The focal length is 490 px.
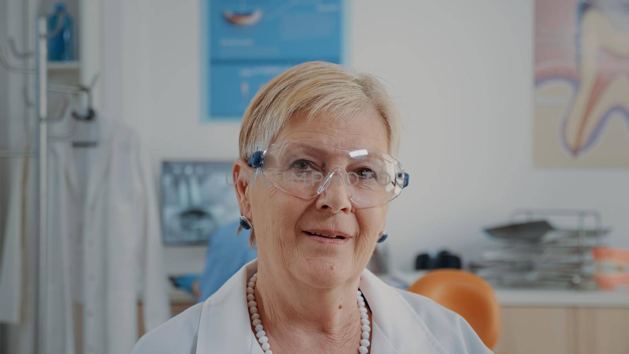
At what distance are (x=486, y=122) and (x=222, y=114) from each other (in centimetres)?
165

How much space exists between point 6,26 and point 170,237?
4.80 ft

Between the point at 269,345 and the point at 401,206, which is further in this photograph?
the point at 401,206

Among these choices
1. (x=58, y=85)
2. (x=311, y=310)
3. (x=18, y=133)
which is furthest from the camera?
(x=58, y=85)

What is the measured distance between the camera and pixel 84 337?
2297mm

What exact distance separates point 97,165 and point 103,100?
608mm

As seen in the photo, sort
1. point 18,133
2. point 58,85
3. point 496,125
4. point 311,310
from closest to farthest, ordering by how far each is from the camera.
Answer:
point 311,310
point 18,133
point 58,85
point 496,125

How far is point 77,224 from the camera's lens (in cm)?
231

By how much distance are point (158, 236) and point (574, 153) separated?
8.21 feet

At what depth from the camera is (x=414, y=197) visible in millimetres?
3053

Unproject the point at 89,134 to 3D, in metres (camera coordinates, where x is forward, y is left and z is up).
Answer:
(2.31, 1.07, 0.20)

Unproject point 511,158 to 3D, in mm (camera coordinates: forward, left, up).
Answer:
(3029, -1226, 114)

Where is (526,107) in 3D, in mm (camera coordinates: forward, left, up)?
(3025, -1317, 433)

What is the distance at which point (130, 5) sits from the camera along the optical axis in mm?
2867

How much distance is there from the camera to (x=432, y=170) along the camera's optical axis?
3053 mm

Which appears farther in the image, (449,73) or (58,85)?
(449,73)

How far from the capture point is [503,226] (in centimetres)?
263

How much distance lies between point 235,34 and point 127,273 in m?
1.59

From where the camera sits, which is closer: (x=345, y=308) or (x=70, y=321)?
(x=345, y=308)

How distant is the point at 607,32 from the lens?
9.80 feet

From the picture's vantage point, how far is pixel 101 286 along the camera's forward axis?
232 centimetres

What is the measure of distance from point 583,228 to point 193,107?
237 centimetres

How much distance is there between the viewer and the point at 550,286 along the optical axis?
8.46 ft
